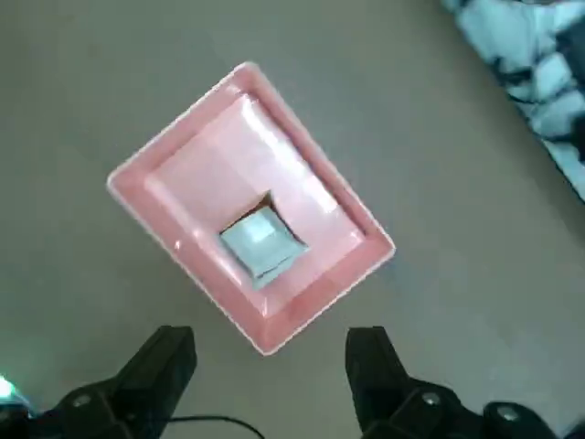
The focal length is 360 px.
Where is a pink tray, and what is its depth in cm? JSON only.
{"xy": [206, 168], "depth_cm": 54.8}
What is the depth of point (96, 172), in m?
0.537
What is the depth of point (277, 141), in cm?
55.1
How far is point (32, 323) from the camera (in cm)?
55.9
